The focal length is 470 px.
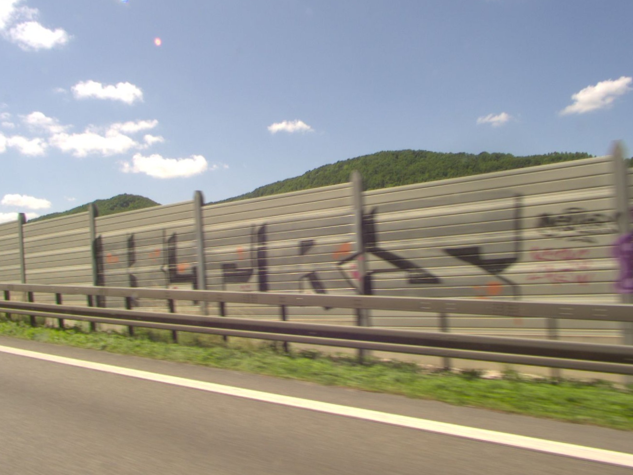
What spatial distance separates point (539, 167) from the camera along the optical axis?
7545mm

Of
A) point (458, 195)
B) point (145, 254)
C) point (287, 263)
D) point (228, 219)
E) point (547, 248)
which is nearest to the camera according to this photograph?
point (547, 248)

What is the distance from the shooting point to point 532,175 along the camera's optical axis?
7.64m

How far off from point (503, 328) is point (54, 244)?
12.6 m

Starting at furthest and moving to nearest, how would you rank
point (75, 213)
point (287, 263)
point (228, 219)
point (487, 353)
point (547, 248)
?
point (75, 213) → point (228, 219) → point (287, 263) → point (547, 248) → point (487, 353)

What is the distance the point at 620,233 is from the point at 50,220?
14.3m

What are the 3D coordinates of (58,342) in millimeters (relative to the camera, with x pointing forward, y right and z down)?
(9504, -5470, 2139)

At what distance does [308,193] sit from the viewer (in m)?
9.49

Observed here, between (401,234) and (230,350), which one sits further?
(401,234)

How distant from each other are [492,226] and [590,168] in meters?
1.53

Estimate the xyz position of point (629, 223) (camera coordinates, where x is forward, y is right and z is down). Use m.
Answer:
(7.07, 4.40, -0.17)

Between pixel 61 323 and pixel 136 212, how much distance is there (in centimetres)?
322

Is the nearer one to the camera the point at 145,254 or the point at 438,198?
the point at 438,198

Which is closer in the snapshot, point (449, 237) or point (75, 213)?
point (449, 237)

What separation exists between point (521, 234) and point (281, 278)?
4521 mm

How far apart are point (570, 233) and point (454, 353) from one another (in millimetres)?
2768

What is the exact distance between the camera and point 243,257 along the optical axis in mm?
10271

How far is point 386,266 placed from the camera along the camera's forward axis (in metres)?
8.69

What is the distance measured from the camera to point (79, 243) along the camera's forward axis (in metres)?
13.2

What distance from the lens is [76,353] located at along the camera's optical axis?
8.37 m

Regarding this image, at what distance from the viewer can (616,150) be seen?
7.13 meters

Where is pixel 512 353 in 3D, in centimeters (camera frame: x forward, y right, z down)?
(593, 238, 138)

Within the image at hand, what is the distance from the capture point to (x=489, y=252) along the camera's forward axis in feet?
26.0
